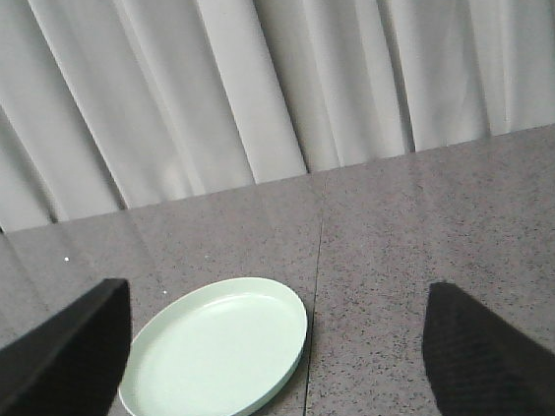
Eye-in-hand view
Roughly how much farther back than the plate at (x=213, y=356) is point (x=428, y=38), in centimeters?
20.1 centimetres
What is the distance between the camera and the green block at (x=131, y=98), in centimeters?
No green block visible
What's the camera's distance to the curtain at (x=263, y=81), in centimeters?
72.1 centimetres
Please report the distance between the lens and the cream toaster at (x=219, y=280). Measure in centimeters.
Can't see any cream toaster
